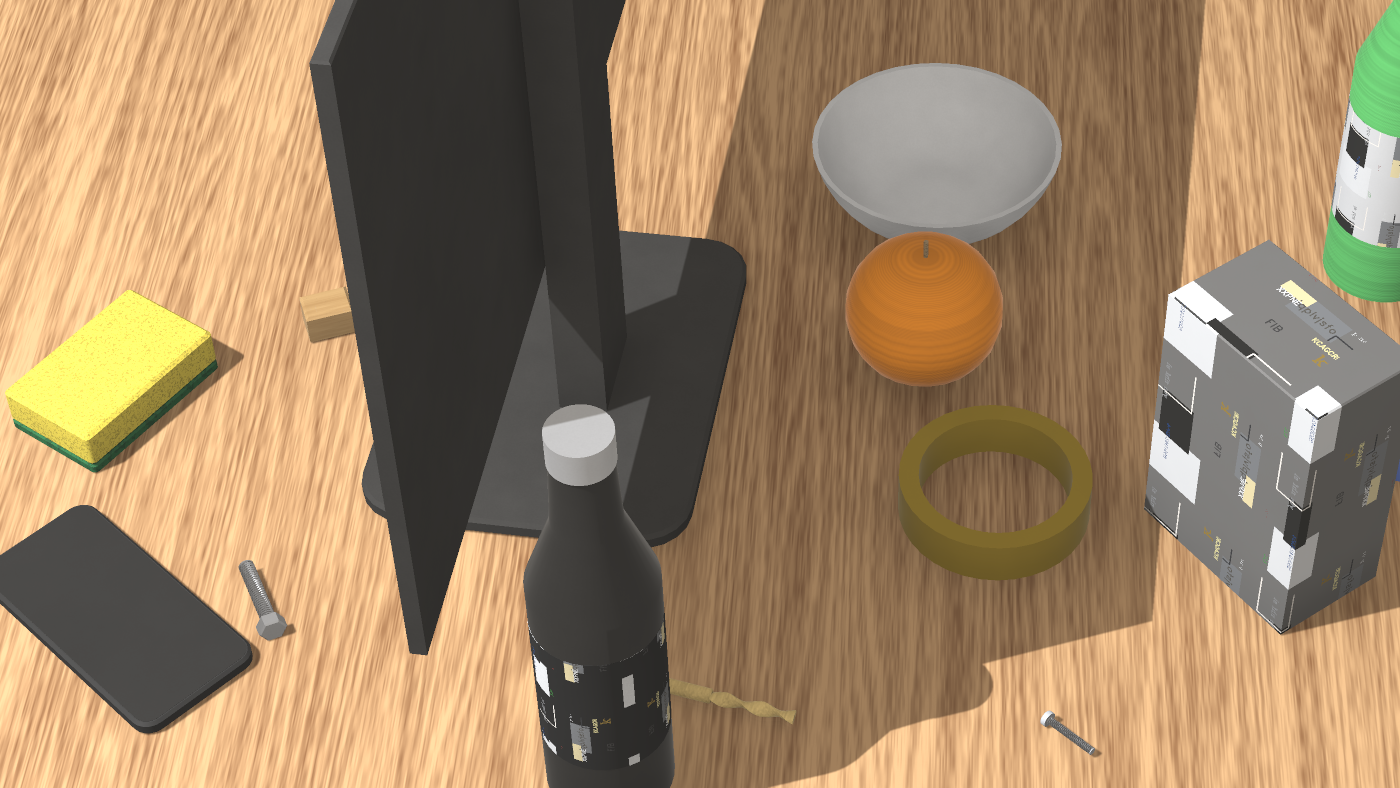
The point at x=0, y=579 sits 1.43 meters from the camera.
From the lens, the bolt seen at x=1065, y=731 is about 1.35 meters away.
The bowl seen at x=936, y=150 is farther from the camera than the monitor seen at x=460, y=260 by 0.38 meters.
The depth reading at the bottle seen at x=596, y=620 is 1.23 meters.
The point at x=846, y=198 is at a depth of 1.55 meters.
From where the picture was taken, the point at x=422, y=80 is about 1.16 meters away.
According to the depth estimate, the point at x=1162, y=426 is 1.40 meters from the camera.
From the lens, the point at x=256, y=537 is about 1.46 meters away.
